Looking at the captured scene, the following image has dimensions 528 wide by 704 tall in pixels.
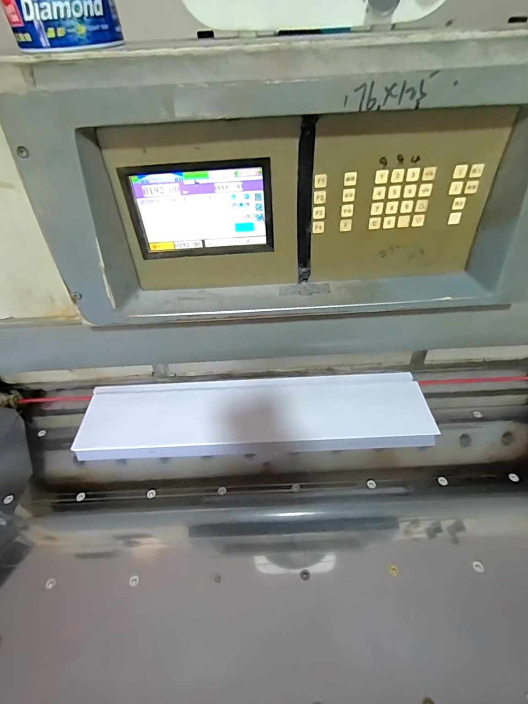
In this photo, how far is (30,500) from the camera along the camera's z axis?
928 millimetres

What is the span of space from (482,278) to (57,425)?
1.015 m

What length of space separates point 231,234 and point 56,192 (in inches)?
7.57

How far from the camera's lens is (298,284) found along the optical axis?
19.15 inches

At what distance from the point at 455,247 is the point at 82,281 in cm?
47.2

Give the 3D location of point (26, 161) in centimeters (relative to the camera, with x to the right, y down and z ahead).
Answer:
(-23.7, -19.0, 35.6)

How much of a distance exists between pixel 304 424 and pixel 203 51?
66.6cm

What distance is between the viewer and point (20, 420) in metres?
0.853

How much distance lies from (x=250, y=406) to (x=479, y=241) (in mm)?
528

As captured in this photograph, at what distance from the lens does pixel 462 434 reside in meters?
0.964

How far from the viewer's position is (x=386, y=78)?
326 mm

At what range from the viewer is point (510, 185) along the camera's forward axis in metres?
0.397

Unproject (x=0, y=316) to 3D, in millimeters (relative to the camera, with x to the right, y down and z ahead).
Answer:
(-370, -49, 499)

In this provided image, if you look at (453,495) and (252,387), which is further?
(453,495)

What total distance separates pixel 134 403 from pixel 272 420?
0.320 m

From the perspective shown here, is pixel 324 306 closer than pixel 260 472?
Yes

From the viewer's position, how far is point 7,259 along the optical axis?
441mm

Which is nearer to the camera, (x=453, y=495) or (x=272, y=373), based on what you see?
(x=272, y=373)

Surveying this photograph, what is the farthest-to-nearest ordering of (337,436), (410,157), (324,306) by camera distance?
1. (337,436)
2. (324,306)
3. (410,157)

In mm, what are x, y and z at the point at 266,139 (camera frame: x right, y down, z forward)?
(3, -221, 372)

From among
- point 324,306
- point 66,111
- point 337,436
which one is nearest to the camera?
point 66,111

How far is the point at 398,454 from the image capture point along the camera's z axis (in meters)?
0.984

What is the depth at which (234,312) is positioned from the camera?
1.540 feet
